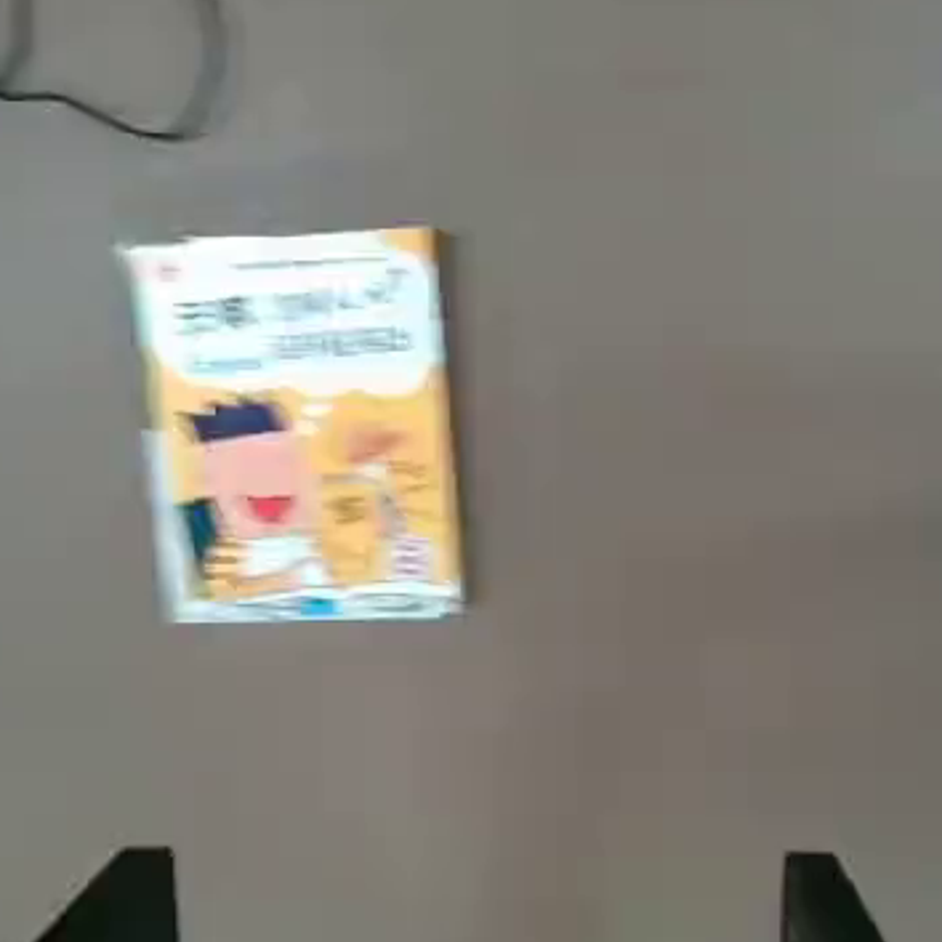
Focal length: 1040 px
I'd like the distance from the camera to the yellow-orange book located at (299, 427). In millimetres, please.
About 627 millimetres
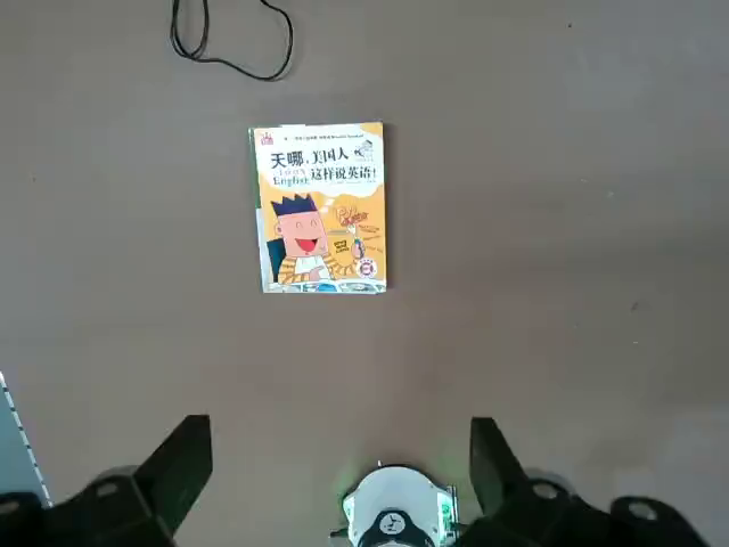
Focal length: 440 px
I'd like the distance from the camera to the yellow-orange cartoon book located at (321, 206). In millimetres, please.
About 619 millimetres
